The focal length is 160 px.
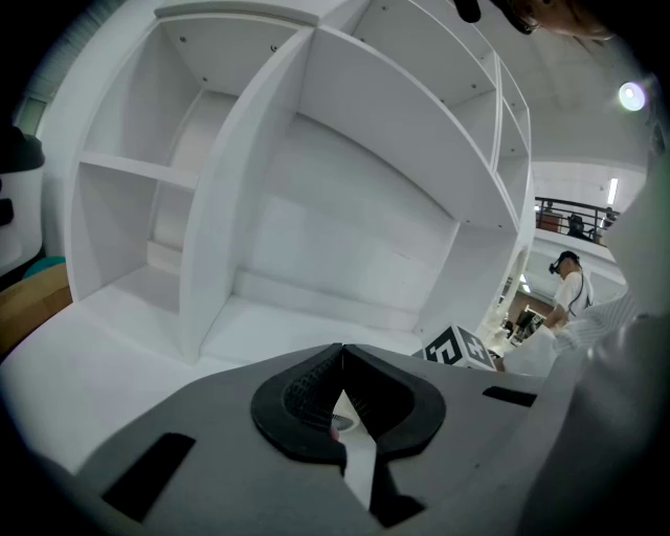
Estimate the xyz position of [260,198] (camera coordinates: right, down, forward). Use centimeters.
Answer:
(-18.5, -16.7, 33.8)

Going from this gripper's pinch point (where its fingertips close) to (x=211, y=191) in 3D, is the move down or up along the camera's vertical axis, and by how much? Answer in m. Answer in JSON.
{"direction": "up", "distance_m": 0.132}

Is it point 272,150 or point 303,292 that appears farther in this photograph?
point 303,292

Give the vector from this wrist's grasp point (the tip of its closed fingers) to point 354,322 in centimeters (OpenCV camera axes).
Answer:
(4.9, 13.3, 40.9)

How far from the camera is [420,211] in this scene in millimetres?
482

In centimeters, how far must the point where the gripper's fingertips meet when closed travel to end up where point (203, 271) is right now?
19.7

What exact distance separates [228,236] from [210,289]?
0.301 ft

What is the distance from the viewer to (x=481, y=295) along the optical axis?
1.395ft

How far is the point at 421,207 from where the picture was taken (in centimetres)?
47.8

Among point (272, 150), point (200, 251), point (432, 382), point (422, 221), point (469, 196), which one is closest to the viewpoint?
point (432, 382)

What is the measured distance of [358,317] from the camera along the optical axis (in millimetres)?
521

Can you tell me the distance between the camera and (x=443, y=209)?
1.669ft

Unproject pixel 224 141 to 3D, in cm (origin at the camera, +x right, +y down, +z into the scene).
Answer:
(-10.8, -12.0, 10.7)

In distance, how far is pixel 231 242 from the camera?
257 millimetres

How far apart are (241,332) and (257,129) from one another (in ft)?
1.130

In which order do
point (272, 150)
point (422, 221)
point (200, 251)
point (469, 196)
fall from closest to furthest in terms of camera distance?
1. point (200, 251)
2. point (272, 150)
3. point (469, 196)
4. point (422, 221)

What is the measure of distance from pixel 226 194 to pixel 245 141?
6.8 cm

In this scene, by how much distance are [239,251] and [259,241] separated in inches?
2.19

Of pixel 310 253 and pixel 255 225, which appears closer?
pixel 255 225

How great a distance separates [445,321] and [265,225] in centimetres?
68.5

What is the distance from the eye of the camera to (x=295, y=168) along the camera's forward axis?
0.340m

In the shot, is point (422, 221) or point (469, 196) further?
point (422, 221)

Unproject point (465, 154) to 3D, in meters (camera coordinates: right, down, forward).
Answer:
(0.246, -0.220, 0.215)

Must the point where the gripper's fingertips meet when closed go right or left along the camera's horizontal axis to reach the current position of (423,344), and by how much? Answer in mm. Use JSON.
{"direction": "right", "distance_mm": 113}

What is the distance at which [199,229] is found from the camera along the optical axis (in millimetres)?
131

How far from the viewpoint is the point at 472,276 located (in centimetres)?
46.8

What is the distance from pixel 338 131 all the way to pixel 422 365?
47.6 centimetres
